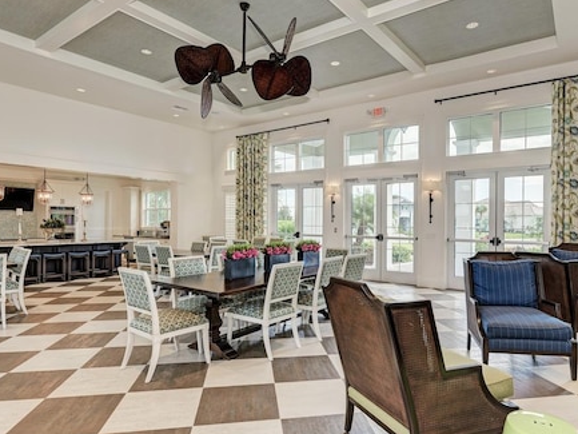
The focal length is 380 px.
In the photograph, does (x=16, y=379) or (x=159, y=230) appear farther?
(x=159, y=230)

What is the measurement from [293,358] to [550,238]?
4651 millimetres

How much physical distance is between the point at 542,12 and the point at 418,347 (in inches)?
197

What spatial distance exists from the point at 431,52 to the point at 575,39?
1.87m

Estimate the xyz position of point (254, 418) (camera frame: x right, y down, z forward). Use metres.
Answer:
(-0.22, 1.34, 2.57)

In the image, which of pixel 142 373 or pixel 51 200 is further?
pixel 51 200

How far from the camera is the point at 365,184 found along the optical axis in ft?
26.7

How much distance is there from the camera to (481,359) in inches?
140

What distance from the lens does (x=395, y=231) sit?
770 centimetres

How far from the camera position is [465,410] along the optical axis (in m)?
1.85

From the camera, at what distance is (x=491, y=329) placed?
3107 millimetres

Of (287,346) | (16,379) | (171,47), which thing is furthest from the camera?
(171,47)

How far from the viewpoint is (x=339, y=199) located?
8.38 meters

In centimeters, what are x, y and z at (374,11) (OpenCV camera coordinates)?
(108, -256, 473)

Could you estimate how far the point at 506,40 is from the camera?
5421 mm

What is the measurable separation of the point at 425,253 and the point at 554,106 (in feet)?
10.4

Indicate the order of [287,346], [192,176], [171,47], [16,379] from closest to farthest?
1. [16,379]
2. [287,346]
3. [171,47]
4. [192,176]

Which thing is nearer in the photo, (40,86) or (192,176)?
(40,86)

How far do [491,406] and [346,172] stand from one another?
6663 mm

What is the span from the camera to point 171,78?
723 centimetres

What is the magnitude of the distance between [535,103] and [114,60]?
690cm

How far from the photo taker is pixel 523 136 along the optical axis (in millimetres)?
6195

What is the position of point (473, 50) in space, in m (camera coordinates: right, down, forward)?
(2.84, -2.56, 5.76)
